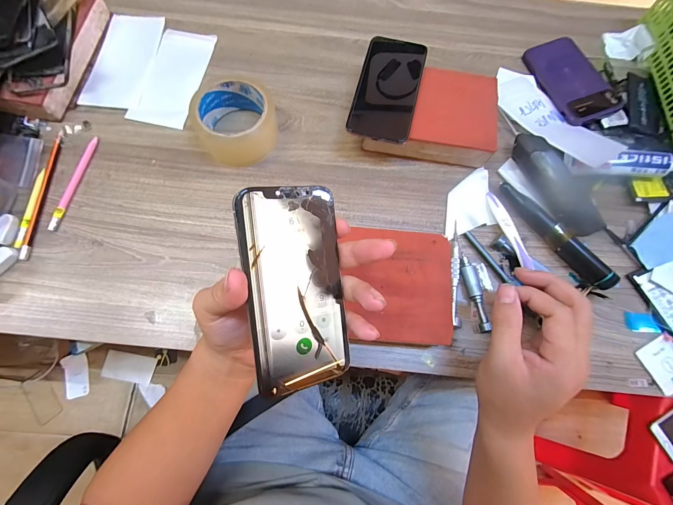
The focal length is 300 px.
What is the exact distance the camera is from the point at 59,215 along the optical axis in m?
0.356

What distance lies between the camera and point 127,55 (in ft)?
1.412

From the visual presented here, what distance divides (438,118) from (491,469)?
38.4 cm

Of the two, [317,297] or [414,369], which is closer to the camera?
[317,297]

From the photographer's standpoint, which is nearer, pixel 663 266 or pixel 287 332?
pixel 287 332

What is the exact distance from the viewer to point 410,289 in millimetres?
309

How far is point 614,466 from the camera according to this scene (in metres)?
0.630

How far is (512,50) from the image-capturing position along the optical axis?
459 mm

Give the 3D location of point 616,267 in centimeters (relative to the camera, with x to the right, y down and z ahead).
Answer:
(33.8, 1.8, 36.6)

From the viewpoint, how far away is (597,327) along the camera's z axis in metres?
0.344

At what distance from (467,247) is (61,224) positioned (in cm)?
47.9

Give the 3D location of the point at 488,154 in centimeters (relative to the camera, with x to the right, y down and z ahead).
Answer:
(18.5, -11.9, 36.9)

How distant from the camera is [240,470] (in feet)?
1.335

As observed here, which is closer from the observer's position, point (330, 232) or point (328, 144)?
point (330, 232)

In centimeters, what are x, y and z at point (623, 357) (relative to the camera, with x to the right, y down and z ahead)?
(31.8, 11.6, 33.5)

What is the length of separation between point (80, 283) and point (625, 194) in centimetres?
66.7

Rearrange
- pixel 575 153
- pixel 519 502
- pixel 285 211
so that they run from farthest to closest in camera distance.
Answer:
pixel 575 153 → pixel 519 502 → pixel 285 211

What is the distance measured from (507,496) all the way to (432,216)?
292mm

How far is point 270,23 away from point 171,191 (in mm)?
304

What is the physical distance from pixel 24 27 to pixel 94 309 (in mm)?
348

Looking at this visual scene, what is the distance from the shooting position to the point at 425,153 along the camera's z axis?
1.260 feet

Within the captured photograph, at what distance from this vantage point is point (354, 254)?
0.218 metres

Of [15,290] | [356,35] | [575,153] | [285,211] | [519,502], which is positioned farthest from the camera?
[356,35]
